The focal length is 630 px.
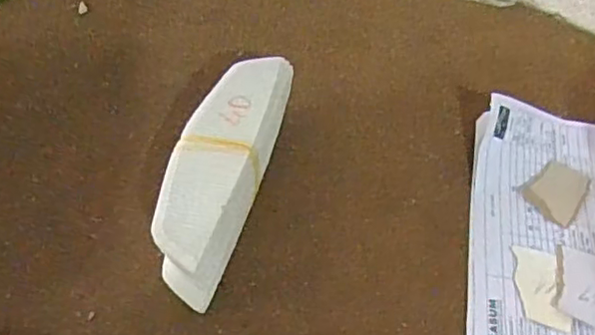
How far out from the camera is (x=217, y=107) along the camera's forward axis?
0.42 meters

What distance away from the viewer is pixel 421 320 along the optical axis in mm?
388

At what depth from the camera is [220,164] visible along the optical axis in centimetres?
38.5

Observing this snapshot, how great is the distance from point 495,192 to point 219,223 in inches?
8.03

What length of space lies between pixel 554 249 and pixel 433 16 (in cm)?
24.9

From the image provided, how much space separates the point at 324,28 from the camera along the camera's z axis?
0.55 metres

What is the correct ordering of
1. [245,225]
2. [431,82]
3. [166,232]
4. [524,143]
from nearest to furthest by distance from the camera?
[166,232]
[245,225]
[524,143]
[431,82]

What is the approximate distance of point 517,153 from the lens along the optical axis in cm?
46.5

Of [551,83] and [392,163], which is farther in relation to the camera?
[551,83]

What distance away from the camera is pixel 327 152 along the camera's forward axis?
47.4cm

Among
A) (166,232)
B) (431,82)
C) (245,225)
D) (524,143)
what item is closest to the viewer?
(166,232)

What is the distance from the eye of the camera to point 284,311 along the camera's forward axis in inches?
15.31

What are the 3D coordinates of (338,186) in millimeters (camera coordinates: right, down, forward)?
(30, 14, 455)

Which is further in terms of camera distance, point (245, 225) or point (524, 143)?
point (524, 143)

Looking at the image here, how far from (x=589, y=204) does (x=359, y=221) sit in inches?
6.44

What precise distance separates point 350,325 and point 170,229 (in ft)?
0.41

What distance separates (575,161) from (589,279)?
0.10m

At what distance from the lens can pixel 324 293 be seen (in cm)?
39.9

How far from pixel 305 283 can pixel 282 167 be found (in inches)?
3.76

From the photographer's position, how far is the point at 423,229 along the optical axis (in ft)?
1.42

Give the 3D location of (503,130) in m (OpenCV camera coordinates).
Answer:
(0.153, -0.028, 0.467)

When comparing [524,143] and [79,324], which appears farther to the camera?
[524,143]

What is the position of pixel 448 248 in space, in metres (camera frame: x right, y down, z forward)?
(0.101, 0.055, 0.421)
